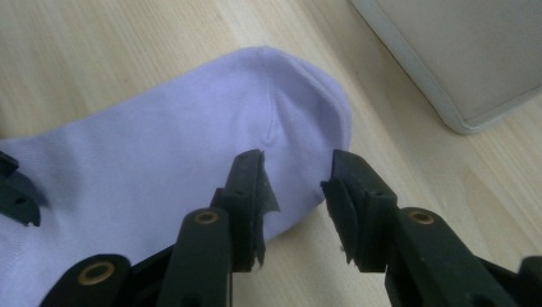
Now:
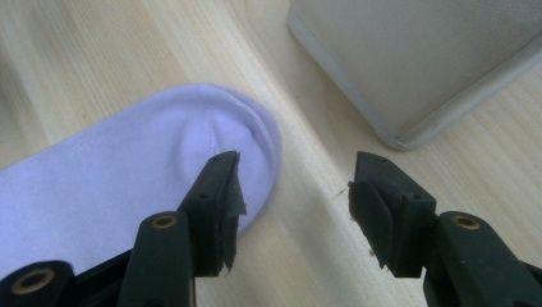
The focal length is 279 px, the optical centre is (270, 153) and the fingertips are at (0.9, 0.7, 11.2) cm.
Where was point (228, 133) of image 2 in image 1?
[292, 106]
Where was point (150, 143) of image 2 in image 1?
[207, 114]
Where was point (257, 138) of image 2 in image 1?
[325, 113]
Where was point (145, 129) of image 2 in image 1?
[201, 98]
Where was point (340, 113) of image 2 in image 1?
[402, 92]
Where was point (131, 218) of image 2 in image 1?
[186, 192]
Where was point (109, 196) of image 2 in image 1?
[162, 168]
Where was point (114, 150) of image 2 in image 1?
[168, 119]
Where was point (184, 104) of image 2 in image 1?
[245, 71]
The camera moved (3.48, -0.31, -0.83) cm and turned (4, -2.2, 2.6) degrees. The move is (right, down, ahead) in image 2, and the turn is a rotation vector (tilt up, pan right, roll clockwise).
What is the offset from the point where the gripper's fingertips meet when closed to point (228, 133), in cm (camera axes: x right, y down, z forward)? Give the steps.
In image 1: (292, 106)
Lens distortion: small
With the camera's turn undone = (292, 106) rotated by (-4, 2.2, -2.6) degrees = (301, 125)
Parallax in x = 301 - 228 = 73 px
Pixels from centre = 301 - 270 = 31 px
Depth = (focal length * move right - pixels from centre * move ahead) / parallax = (279 * 3.48 - 31 * (-0.83)) / 73 = (970.92 - (-25.73)) / 73 = 996.65 / 73 = 13.7 cm
Right of the camera = (x - centre x) * depth / focal length = (228 - 270) * 13.7 / 279 = -2.1 cm
Down from the camera = (y - centre y) * depth / focal length = (133 - 153) * 13.7 / 279 = -1.0 cm
From the fingertips = (right, down, depth) - fingertips = (-2.1, -1.0, 13.7) - (0.9, 0.7, 11.2) = (-3.0, -1.7, 2.5) cm
Between the fingers? no
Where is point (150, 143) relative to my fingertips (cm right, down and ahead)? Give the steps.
In image 1: (207, 114)
Lens distortion: small
With the camera's turn undone = (207, 114) rotated by (-4, 2.2, -2.6) degrees = (217, 137)
Parallax in x = 217 - 150 = 67 px
Pixels from centre = 217 - 270 = -53 px
Depth = (focal length * move right - pixels from centre * move ahead) / parallax = (279 * 3.48 - (-53) * (-0.83)) / 67 = (970.92 - 43.99) / 67 = 926.93 / 67 = 13.8 cm
Right of the camera = (x - centre x) * depth / focal length = (150 - 270) * 13.8 / 279 = -5.9 cm
Down from the camera = (y - centre y) * depth / focal length = (143 - 153) * 13.8 / 279 = -0.5 cm
From the fingertips = (right, down, depth) - fingertips = (-5.9, -0.5, 13.8) - (0.9, 0.7, 11.2) = (-6.8, -1.2, 2.6) cm
Between the fingers? no
